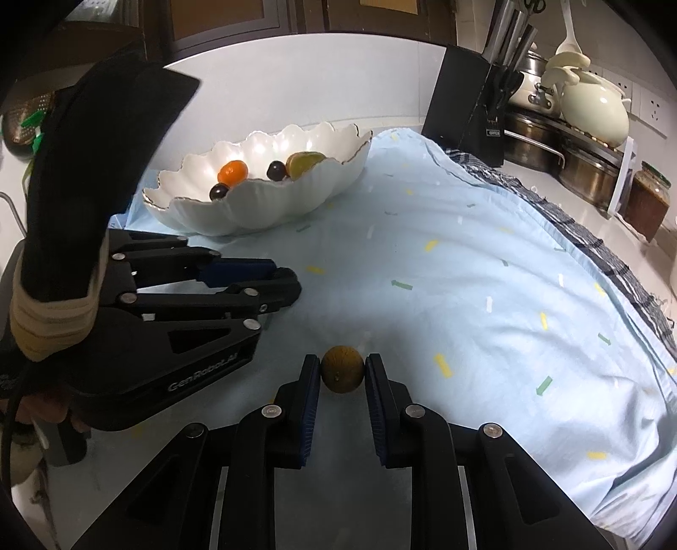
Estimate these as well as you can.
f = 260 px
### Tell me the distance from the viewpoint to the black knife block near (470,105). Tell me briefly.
It's roughly 0.310m from the lens.

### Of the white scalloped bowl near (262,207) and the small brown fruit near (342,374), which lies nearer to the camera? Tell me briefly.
The small brown fruit is nearer the lens.

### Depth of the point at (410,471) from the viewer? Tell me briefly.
I'd estimate 0.095m.

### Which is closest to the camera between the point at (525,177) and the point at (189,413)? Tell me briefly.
The point at (189,413) is in front.

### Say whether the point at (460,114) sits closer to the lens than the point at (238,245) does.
no

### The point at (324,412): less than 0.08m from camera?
no

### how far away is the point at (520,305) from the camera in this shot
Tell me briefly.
Close to 0.158m.

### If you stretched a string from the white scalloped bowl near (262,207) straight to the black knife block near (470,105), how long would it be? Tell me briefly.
I'd say 0.380m.

